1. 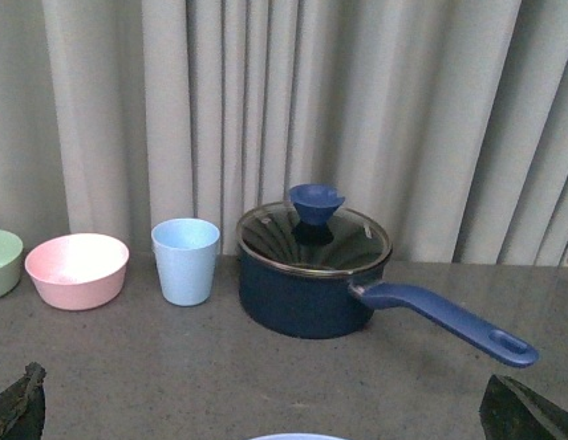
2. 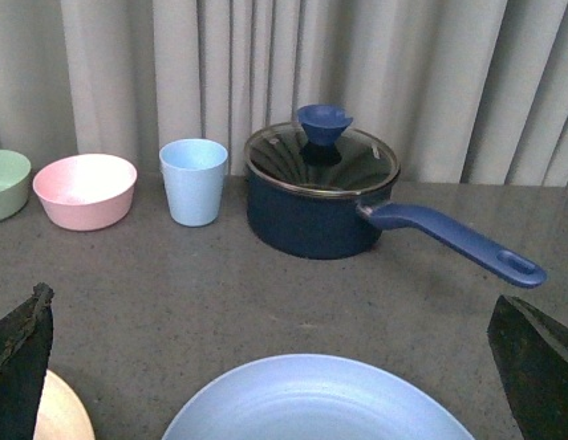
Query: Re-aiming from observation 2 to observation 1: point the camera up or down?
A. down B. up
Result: B. up
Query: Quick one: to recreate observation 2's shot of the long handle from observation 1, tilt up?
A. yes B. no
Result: B. no
